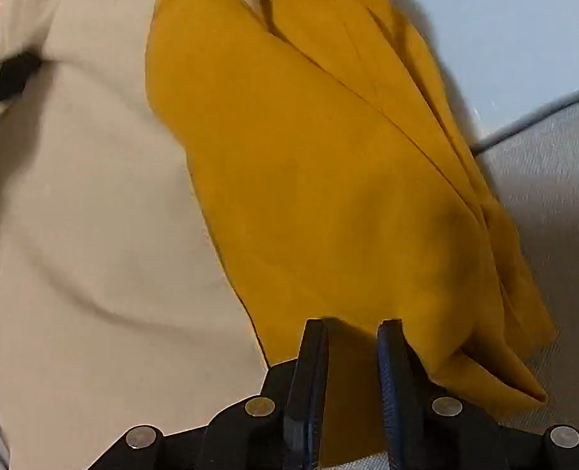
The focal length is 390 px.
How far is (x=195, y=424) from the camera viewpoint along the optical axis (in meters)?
0.17

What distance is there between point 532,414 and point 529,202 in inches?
3.06

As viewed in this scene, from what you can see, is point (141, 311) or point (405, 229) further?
point (141, 311)

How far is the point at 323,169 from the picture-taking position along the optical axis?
4.97 inches

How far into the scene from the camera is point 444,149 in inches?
4.64

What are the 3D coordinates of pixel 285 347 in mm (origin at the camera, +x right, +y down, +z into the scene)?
(-2, 41, 138)

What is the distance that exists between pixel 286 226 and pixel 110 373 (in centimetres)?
14.7

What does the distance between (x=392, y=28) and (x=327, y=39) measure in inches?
0.99

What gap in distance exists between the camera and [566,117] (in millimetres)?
116

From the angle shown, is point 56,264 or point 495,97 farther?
point 56,264

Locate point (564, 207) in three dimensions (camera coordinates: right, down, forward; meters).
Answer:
(0.097, -0.010, 0.114)

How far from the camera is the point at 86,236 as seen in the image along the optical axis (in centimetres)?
22.6

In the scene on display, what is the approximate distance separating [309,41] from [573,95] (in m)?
0.11

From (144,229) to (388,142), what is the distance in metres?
0.14

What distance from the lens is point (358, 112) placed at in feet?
0.41

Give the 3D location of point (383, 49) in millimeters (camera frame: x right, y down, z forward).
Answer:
(32, -67, 127)

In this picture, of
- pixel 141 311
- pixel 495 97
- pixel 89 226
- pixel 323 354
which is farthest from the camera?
pixel 89 226

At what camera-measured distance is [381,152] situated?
0.12 metres

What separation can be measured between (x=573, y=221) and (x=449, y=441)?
9.4 cm

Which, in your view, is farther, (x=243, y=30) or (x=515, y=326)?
(x=243, y=30)

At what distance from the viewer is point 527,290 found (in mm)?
110

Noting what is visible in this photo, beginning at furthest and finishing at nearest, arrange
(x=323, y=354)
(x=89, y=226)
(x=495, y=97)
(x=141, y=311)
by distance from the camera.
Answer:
(x=89, y=226) → (x=141, y=311) → (x=495, y=97) → (x=323, y=354)

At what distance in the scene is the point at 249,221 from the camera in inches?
5.69
